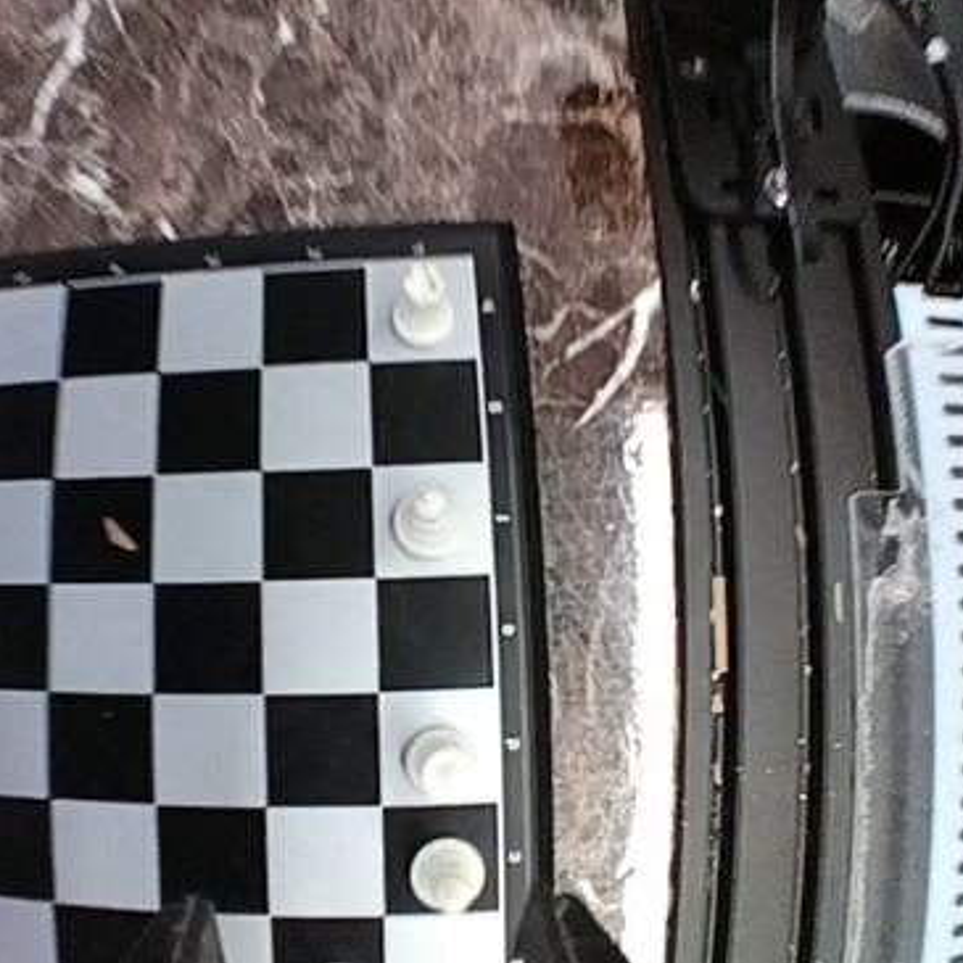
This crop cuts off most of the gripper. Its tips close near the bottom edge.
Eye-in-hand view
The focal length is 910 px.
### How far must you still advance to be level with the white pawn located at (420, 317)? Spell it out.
One hundred ninety-three millimetres.

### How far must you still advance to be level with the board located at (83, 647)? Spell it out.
One hundred forty-three millimetres.

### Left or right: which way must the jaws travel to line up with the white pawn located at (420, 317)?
Right.

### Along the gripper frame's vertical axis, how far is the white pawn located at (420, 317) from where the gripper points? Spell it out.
Up: nineteen millimetres.

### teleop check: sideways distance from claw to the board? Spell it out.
Left: eighty millimetres.

